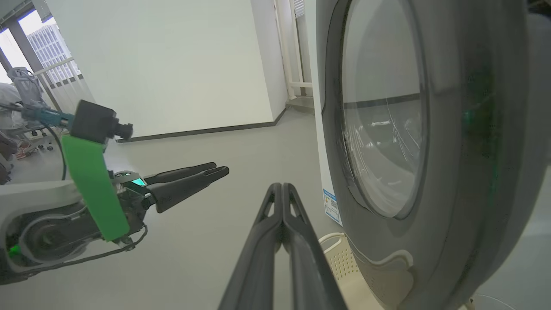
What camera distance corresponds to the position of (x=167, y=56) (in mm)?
1612

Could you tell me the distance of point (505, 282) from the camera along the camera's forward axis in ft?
0.99

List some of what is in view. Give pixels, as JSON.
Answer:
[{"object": "door", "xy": [465, 172]}]

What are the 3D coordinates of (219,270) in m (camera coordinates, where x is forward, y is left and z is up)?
(0.606, 0.162, -0.338)

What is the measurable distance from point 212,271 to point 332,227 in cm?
38.9

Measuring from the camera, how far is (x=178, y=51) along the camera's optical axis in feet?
5.19

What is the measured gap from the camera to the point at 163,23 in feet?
4.97

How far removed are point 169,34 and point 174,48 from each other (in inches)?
3.89

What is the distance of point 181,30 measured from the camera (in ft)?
5.00

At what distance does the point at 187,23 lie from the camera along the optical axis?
149.4 centimetres

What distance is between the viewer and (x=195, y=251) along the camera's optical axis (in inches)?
26.80

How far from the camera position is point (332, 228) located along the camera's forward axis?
2.197 ft

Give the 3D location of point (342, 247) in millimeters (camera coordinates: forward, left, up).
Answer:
(498, -161, -223)
